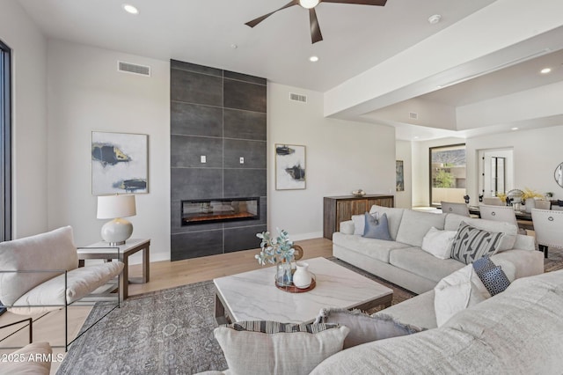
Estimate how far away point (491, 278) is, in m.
1.326
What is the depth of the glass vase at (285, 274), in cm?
207.2
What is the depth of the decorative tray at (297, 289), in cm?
199.2
